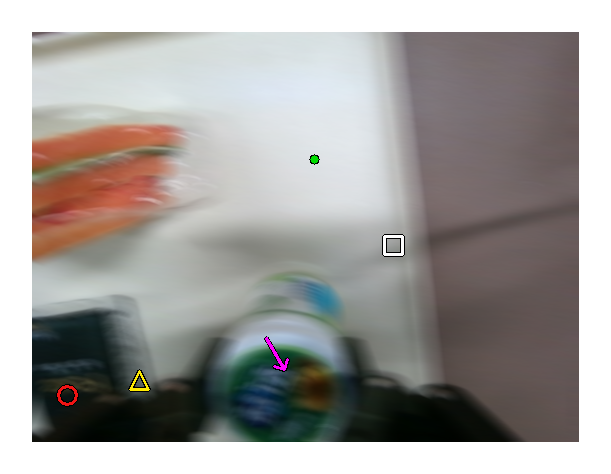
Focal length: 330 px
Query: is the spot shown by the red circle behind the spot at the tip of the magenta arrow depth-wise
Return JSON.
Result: {"answer": true}
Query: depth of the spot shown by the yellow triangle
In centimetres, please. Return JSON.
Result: {"answer_cm": 21.0}
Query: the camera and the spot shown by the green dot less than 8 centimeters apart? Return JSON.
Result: {"answer": false}
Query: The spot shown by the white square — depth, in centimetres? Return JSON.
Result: {"answer_cm": 19.5}
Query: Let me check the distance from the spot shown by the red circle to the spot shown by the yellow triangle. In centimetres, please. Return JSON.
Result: {"answer_cm": 4.0}
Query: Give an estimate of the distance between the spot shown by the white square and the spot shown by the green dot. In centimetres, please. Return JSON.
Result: {"answer_cm": 6.9}
